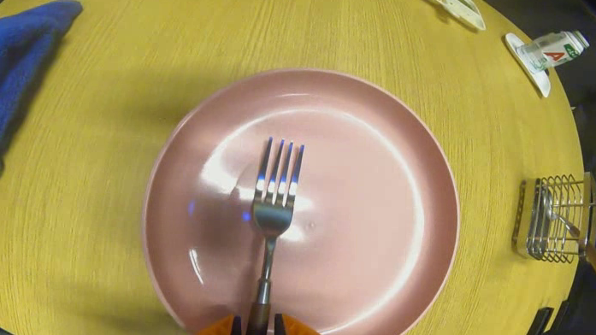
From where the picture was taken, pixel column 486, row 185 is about 24.1 centimetres away.
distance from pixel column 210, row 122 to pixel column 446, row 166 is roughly 16.0 centimetres
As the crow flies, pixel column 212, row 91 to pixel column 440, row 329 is 30.4 centimetres.
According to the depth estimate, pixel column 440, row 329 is 18.9 centimetres from the camera.
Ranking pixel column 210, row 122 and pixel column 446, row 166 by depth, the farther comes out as pixel column 446, row 166.
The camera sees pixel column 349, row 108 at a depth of 18.3 centimetres.
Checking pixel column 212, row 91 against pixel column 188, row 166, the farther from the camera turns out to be pixel column 212, row 91.
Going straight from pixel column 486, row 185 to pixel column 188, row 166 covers 27.8 centimetres.
